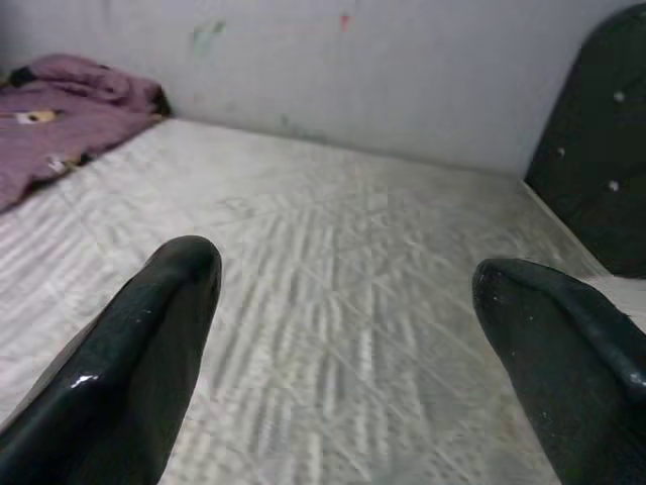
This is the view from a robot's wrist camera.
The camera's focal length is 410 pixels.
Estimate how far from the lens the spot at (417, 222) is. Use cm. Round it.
around 101 centimetres
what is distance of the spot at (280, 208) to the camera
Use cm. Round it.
around 97 centimetres
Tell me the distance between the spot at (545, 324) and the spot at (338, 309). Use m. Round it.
around 0.63 metres
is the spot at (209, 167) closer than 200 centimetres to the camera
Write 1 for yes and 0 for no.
1
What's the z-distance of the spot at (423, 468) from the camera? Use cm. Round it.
around 48 centimetres
